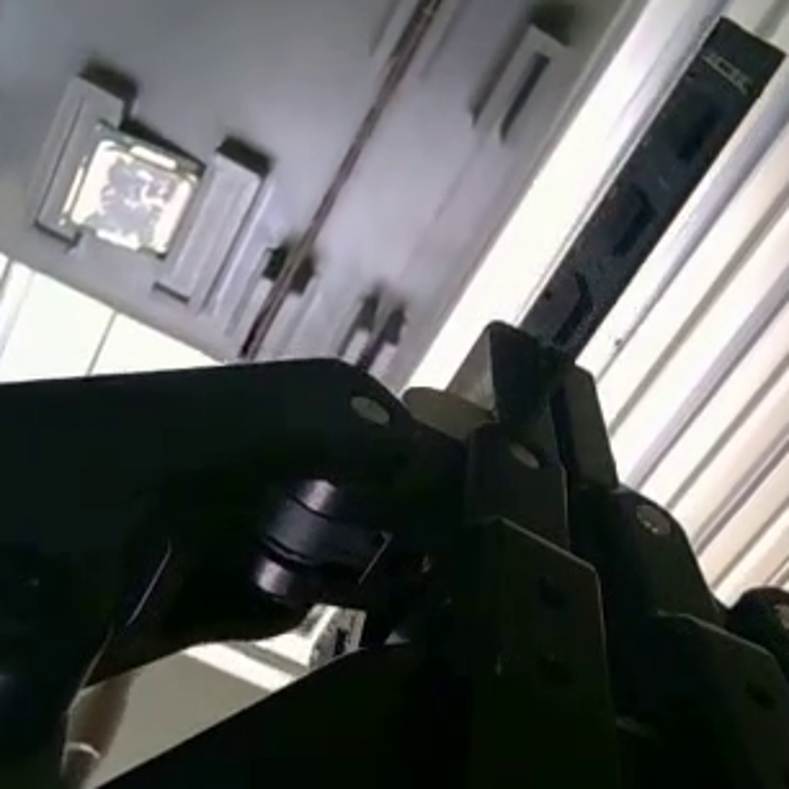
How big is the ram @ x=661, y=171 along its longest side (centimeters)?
Approximately 5.1 centimeters.

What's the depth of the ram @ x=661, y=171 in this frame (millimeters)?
Approximately 142 millimeters.

